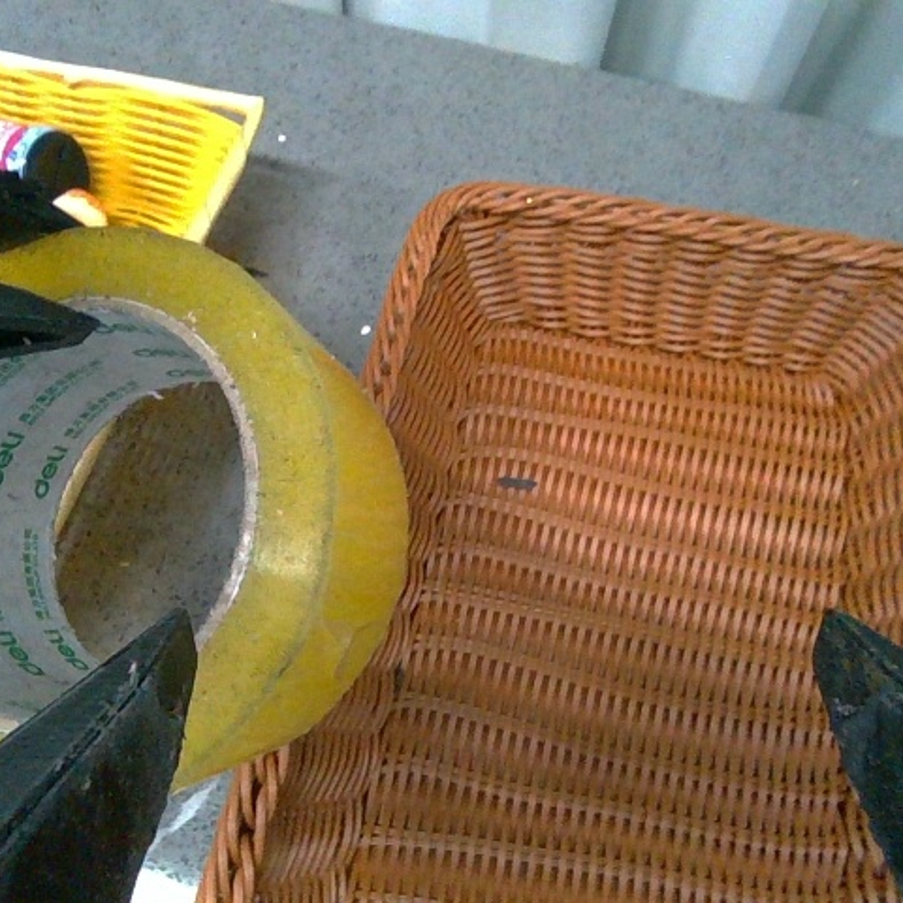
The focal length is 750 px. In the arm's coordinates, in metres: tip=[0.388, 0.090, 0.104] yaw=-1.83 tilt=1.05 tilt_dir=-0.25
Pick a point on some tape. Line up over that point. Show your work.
Tape: at (0, 554)
Going straight down, the gripper lands at: (461, 791)
Error right in the image: about -0.106 m
Error up in the image: about 0.035 m
Image right, in the arm's axes = (cos(yaw), sin(yaw)) = (cos(-1.83), sin(-1.83)) = (-0.256, -0.967)
Image up, in the arm's axes = (-sin(yaw), cos(yaw)) = (0.967, -0.256)
Move = error right * image right + error up * image up = -0.106 * (-0.256, -0.967) + 0.035 * (0.967, -0.256) = (0.061, 0.094) m
Target = tip + move = (0.388, 0.090) + (0.061, 0.094) = (0.449, 0.184) m
Length of the move = sqrt(0.061^2 + 0.094^2) = 0.112 m
Lined up to begin with (within 0.02 m)? 0.112 >= 0.02, so no
